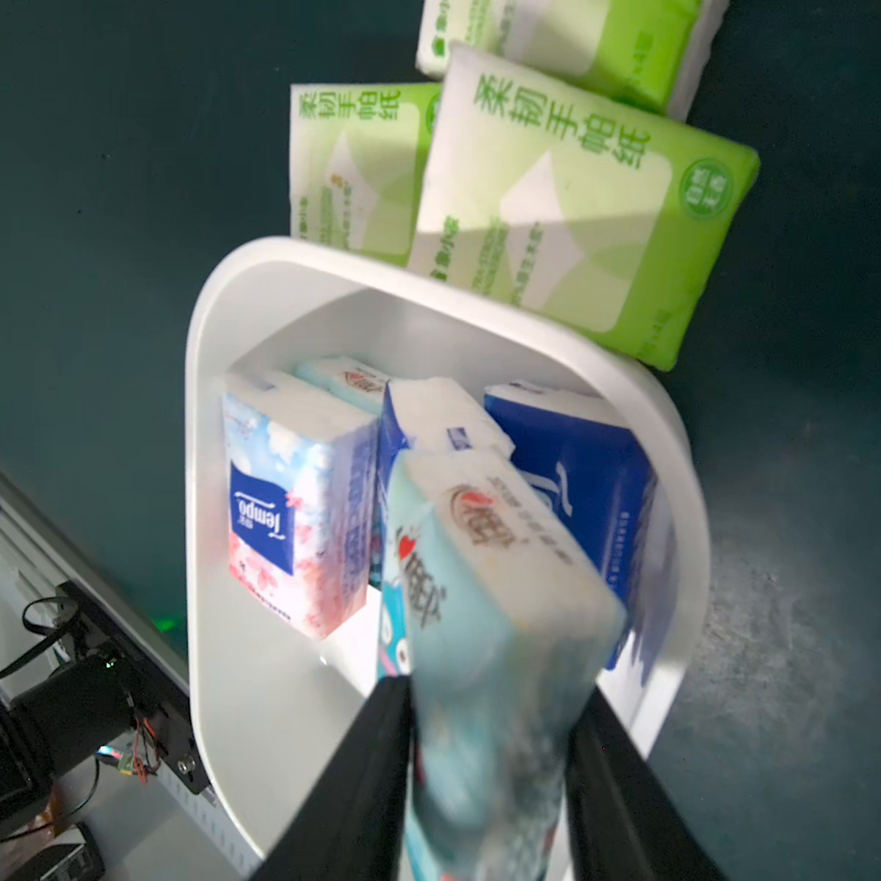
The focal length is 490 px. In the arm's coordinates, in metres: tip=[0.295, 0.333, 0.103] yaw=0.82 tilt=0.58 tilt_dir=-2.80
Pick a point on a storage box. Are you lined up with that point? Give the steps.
Storage box: pixel (202, 427)
Going straight down, the gripper lands at: (494, 718)
Error right in the picture ≈ -0.123 m
Error up in the picture ≈ 0.035 m
Picture right, in the arm's axes = (cos(yaw), sin(yaw)) = (cos(0.82), sin(0.82)) = (0.682, 0.731)
Picture up, in the arm's axes = (-sin(yaw), cos(yaw)) = (-0.731, 0.682)
Move = error right × picture right + error up × picture up = -0.123 × (0.682, 0.731) + 0.035 × (-0.731, 0.682) = (-0.109, -0.066) m
New position = tip + move = (0.295, 0.333) + (-0.109, -0.066) = (0.186, 0.267) m
Length of the move = √((-0.109)² + (-0.066)²) = 0.127 m
Lined up (within 0.02 m)? 0.127 ≥ 0.02, so no
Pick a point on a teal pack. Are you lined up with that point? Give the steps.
Teal pack: pixel (485, 581)
Going straight down, the gripper lands at: (494, 718)
Error right in the picture ≈ 0.005 m
Error up in the picture ≈ 0.033 m
Picture right, in the arm's axes = (cos(yaw), sin(yaw)) = (cos(0.82), sin(0.82)) = (0.682, 0.731)
Picture up, in the arm's axes = (-sin(yaw), cos(yaw)) = (-0.731, 0.682)
Move = error right × picture right + error up × picture up = 0.005 × (0.682, 0.731) + 0.033 × (-0.731, 0.682) = (-0.021, 0.026) m
New position = tip + move = (0.295, 0.333) + (-0.021, 0.026) = (0.274, 0.359) m
Length of the move = √((-0.021)² + 0.026²) = 0.033 m
Lined up (within 0.02 m)? 0.033 ≥ 0.02, so no
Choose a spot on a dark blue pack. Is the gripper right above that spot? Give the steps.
Dark blue pack: pixel (577, 471)
Going straight down, the gripper lands at: (494, 718)
Error right in the picture ≈ -0.003 m
Error up in the picture ≈ 0.031 m
Picture right, in the arm's axes = (cos(yaw), sin(yaw)) = (cos(0.82), sin(0.82)) = (0.682, 0.731)
Picture up, in the arm's axes = (-sin(yaw), cos(yaw)) = (-0.731, 0.682)
Move = error right × picture right + error up × picture up = -0.003 × (0.682, 0.731) + 0.031 × (-0.731, 0.682) = (-0.025, 0.019) m
New position = tip + move = (0.295, 0.333) + (-0.025, 0.019) = (0.270, 0.352) m
Length of the move = √((-0.025)² + 0.019²) = 0.031 m
Lined up (within 0.02 m)? 0.031 ≥ 0.02, so no
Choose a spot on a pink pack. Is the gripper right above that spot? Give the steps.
Pink pack: pixel (294, 504)
Going straight down, the gripper lands at: (494, 718)
Error right in the picture ≈ -0.086 m
Error up in the picture ≈ 0.016 m
Picture right, in the arm's axes = (cos(yaw), sin(yaw)) = (cos(0.82), sin(0.82)) = (0.682, 0.731)
Picture up, in the arm's axes = (-sin(yaw), cos(yaw)) = (-0.731, 0.682)
Move = error right × picture right + error up × picture up = -0.086 × (0.682, 0.731) + 0.016 × (-0.731, 0.682) = (-0.070, -0.052) m
New position = tip + move = (0.295, 0.333) + (-0.070, -0.052) = (0.225, 0.281) m
Length of the move = √((-0.070)² + (-0.052)²) = 0.087 m
Lined up (within 0.02 m)? 0.087 ≥ 0.02, so no
